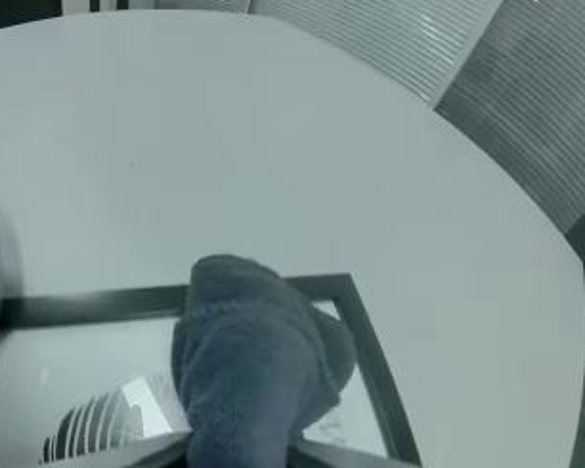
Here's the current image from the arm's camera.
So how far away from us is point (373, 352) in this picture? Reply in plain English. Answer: Point (373, 352) sits about 159 millimeters away.
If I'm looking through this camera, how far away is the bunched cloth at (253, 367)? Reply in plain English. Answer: Estimated at 88 millimeters.
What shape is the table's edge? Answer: Curved, like a circle or oval.
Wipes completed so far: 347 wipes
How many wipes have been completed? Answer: So far, 347 wipes have been completed.
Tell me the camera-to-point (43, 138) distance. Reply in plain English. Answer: 181 millimeters or so.
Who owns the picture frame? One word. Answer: Unknown
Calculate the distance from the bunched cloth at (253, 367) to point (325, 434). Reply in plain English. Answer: It's about 67 millimeters.
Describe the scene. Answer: A bunched blue-grey cloth is held over a dark-framed picture lying on a pale table with a curved edge. The picture shows a dark striped shape on a light background. Ridged grey surfaces are visible beyond the table.
